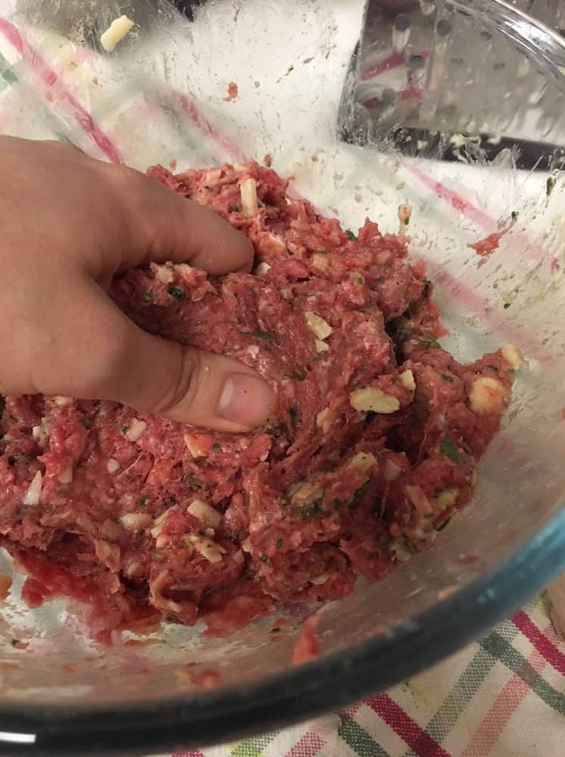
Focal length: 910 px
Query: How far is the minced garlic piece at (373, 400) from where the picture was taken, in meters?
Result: I'd say 0.251 metres.
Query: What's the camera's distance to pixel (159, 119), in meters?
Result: About 0.328 metres from the camera.
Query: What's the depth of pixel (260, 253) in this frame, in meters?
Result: Roughly 0.285 metres from the viewpoint.
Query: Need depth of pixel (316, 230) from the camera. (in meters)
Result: Looks like 0.289 metres.
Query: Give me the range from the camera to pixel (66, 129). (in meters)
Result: Estimated at 0.326 metres.
